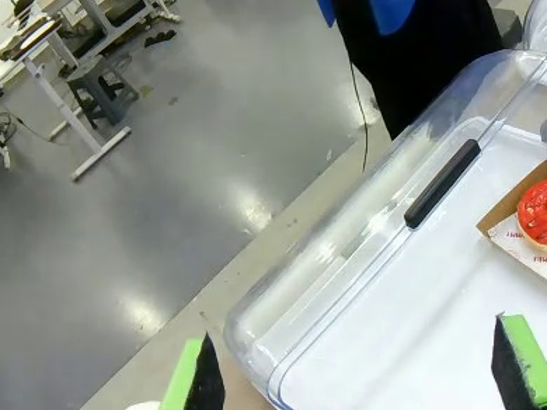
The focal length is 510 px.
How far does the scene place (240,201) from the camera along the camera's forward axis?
7.421ft

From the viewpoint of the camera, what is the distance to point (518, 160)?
23.06 inches

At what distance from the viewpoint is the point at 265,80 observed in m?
2.88

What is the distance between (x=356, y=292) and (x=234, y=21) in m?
3.66

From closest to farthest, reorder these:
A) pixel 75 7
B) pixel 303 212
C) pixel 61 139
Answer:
pixel 303 212
pixel 61 139
pixel 75 7

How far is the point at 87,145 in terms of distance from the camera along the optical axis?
3349 mm

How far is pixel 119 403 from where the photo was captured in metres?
1.75

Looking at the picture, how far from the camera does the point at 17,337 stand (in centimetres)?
232.7

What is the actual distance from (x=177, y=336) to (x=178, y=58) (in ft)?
7.98

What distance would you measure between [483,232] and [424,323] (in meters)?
0.12

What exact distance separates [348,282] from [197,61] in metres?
3.36

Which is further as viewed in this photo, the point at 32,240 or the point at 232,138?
the point at 32,240

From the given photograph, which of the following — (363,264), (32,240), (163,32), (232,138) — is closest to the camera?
(363,264)

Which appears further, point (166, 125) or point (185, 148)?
point (166, 125)

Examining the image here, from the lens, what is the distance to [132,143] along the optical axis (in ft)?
10.12

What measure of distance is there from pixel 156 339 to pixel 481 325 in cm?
161.2

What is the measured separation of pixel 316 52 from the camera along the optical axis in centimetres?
284.9

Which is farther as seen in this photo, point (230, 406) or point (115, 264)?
point (115, 264)

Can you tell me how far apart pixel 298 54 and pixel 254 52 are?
1.253 ft

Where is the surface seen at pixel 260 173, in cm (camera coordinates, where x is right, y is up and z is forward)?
(-6.3, 14.5, 233.4)

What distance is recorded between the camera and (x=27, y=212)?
3149 millimetres

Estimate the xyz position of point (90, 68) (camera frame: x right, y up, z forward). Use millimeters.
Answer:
(-1342, 964, 3423)

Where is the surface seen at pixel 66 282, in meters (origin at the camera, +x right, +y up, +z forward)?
(-1.065, -0.401, 2.440)
